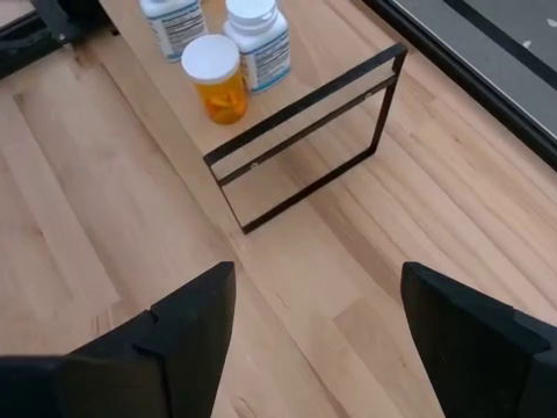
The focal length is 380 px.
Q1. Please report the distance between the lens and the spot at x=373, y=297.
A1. 42.8 cm

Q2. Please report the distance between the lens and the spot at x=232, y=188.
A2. 49.0 cm

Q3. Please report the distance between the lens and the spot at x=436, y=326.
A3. 8.5 cm

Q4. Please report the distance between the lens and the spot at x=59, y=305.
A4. 45.1 cm

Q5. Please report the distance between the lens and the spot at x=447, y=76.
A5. 53.1 cm

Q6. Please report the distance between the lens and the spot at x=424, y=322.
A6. 9.1 cm

